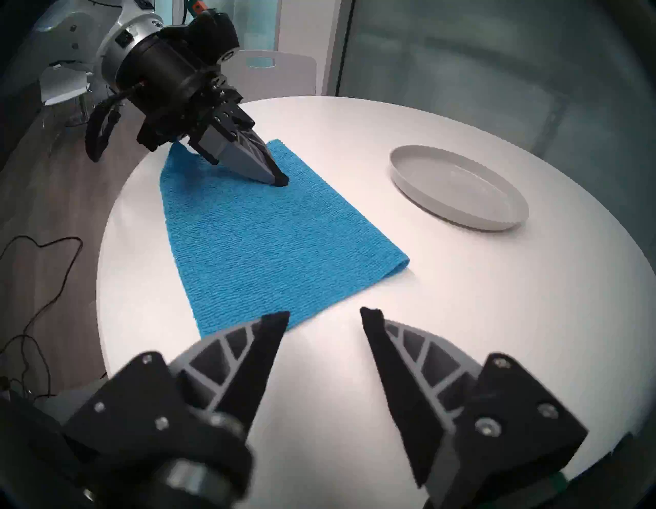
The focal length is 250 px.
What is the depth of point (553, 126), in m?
0.611
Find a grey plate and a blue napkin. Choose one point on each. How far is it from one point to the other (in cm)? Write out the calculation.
Grey plate: pixel (449, 184), depth ≈ 32.2 cm
Blue napkin: pixel (256, 248), depth ≈ 18.6 cm
Difference across the image ≈ 23.5 cm
Depth difference = 32.2 - 18.6 = 13.6 cm
Distance = √(difference across the image² + depth difference²) = √(23.5² + 13.6²) = 27.2 cm
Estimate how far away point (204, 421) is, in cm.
5.1
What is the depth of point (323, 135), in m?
0.387
